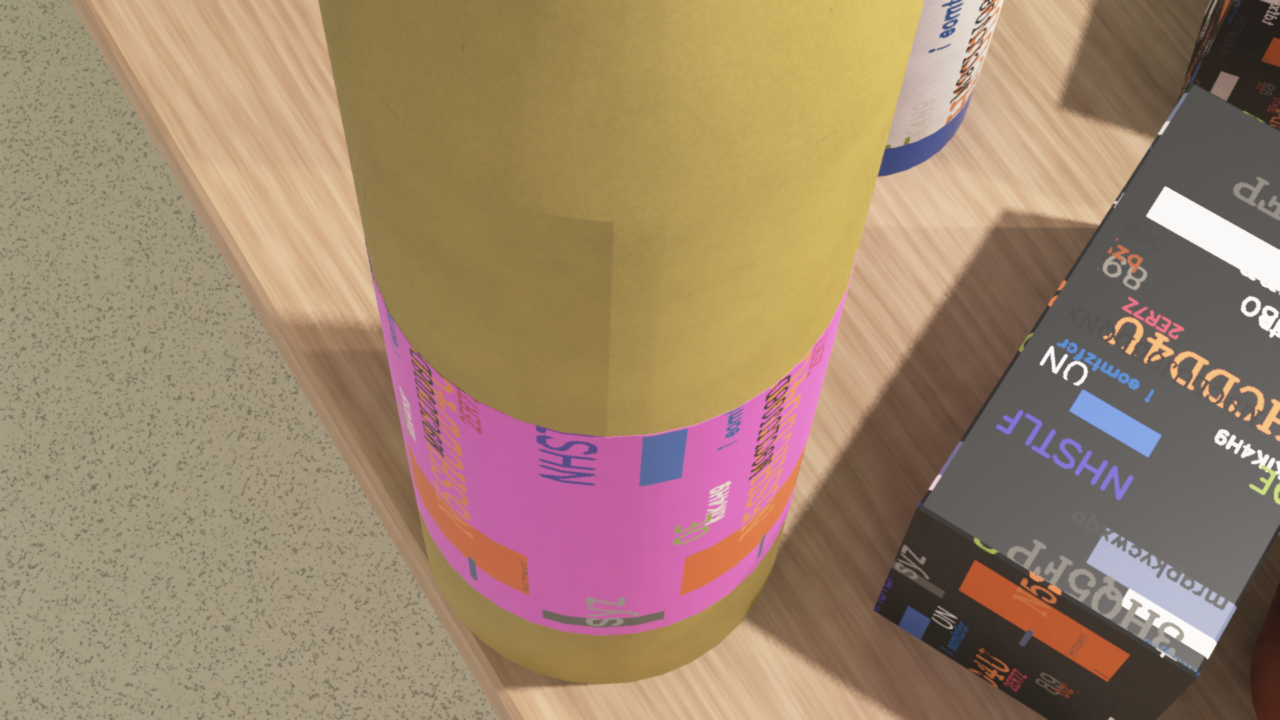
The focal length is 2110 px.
1. What depth would a depth sensor at the camera report for point (489, 28)? (in millimeters)
roughly 273 millimeters
2. What depth would a depth sensor at the camera report for point (842, 4)? (in millimeters)
roughly 282 millimeters
3. What depth would a depth sensor at the camera report for point (1257, 650)? (in millimeters)
roughly 493 millimeters
4. What depth would a depth sensor at the camera report for point (926, 702)? (in millimeters)
roughly 499 millimeters
5. What depth would a depth sensor at the camera report for point (429, 593)? (in millimeters)
roughly 524 millimeters
